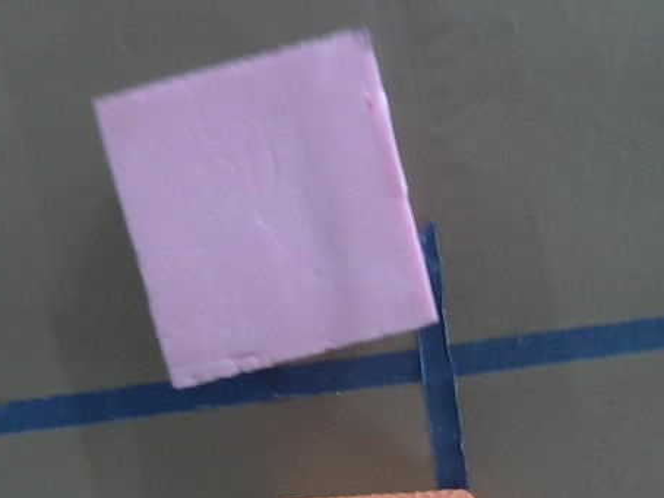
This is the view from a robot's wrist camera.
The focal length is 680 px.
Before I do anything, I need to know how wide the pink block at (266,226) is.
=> 6.0 centimetres
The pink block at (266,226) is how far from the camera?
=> 14.7 centimetres
